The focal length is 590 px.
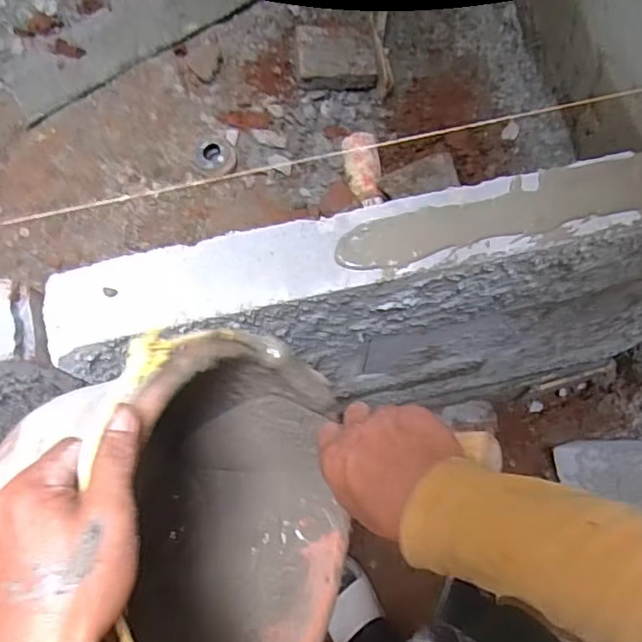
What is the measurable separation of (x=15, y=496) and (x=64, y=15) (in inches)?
64.12

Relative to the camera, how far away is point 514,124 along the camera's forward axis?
4.572 feet

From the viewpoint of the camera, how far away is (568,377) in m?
1.274

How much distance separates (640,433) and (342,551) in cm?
89.6

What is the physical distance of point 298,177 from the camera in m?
1.429

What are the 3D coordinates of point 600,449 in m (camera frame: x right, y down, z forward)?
(0.510, 0.235, 1.072)

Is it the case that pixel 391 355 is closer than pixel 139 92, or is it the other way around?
pixel 391 355

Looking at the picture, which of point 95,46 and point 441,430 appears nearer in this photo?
point 441,430

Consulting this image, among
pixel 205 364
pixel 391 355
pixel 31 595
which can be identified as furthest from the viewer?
pixel 391 355

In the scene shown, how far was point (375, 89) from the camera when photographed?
1.558 metres

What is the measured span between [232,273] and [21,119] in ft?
4.011

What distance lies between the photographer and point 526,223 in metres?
0.519

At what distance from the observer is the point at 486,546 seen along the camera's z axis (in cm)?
29.8

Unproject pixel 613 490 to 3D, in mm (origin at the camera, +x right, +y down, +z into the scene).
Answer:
(523, 304, 1050)

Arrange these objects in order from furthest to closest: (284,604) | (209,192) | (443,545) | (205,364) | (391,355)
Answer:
(209,192) → (391,355) → (284,604) → (205,364) → (443,545)

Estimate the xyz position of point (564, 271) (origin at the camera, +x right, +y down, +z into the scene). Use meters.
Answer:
(0.246, -0.050, 0.590)

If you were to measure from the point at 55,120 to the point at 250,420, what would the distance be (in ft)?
4.073

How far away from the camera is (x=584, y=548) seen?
27.2 cm

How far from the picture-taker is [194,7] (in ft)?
4.928

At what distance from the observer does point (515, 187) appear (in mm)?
534

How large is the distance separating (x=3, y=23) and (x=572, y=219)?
1.619 meters

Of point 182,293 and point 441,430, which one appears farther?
point 182,293

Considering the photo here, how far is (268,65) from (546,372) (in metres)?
1.005
